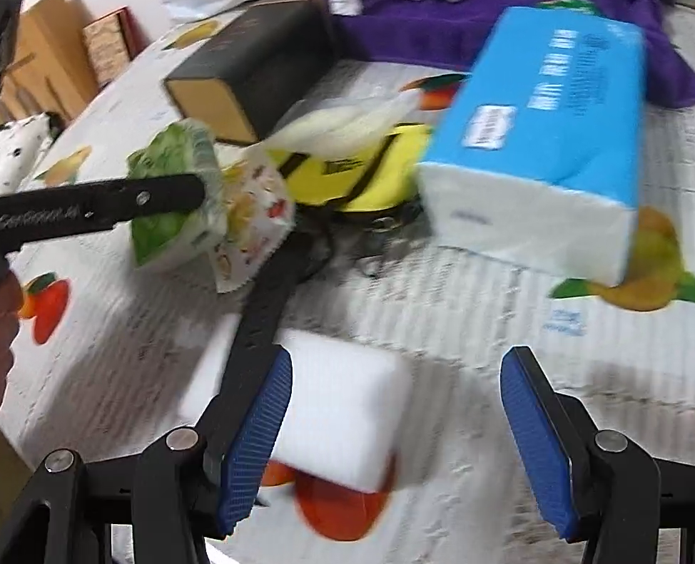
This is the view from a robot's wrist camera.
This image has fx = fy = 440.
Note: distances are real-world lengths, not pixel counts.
From the spot at pixel <550, 409> to the spot at pixel <44, 195> it is 18cm.
The distance from the spot at pixel <459, 389> to the spot at pixel <242, 296> is 12cm.
Comparing how far the spot at pixel <242, 296> and the spot at pixel <550, 409> are from the camera, the farther is the spot at pixel <242, 296>.
